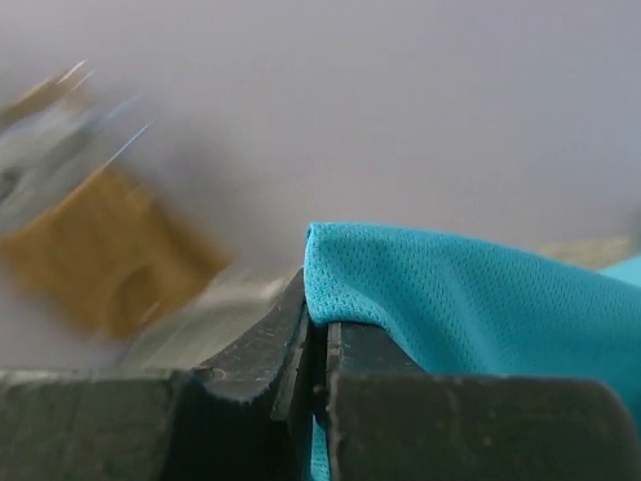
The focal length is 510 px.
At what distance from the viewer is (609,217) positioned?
68.1 centimetres

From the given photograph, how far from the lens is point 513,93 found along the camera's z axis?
1.954 feet

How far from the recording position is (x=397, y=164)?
725 millimetres

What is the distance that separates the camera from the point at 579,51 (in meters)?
0.537

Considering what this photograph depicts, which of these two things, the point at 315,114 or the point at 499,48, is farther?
the point at 315,114

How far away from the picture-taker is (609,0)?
0.492m

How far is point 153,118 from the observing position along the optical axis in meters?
0.798

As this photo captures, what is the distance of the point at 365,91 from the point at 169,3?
0.275 metres

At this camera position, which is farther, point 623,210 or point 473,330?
point 623,210

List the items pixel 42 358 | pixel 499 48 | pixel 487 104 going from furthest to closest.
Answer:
pixel 42 358 → pixel 487 104 → pixel 499 48

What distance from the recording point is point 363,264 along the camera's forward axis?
117mm

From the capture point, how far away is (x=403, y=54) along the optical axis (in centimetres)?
60.2

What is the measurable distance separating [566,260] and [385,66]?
1.184ft

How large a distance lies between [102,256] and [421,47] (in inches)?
22.74

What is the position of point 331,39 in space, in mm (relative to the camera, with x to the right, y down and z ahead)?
(14, -248, 615)

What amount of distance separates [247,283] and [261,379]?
91.2 cm

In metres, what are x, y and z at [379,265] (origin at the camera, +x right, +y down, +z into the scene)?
(0.014, 0.006, 0.118)

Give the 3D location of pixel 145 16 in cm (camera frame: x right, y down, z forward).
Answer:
(-23.3, -29.8, 66.9)

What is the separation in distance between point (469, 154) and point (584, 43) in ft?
0.646

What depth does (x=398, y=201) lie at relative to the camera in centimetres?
77.6

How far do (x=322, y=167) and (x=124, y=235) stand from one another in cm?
31.9

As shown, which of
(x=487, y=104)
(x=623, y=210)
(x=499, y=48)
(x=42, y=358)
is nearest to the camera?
(x=499, y=48)

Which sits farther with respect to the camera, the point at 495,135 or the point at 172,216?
the point at 172,216
